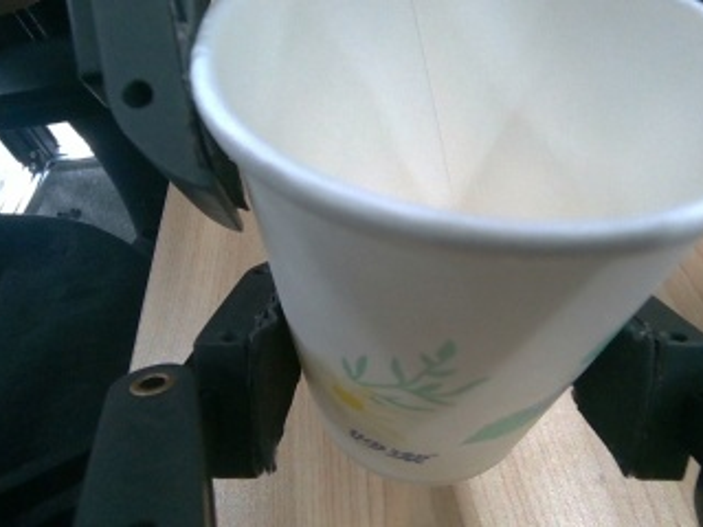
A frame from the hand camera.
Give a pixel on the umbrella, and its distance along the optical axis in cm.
This photo doesn't show any umbrella.
Can you estimate how far the point at [655, 312] is from the cup at [449, 330]?
4.7 cm
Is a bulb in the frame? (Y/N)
N
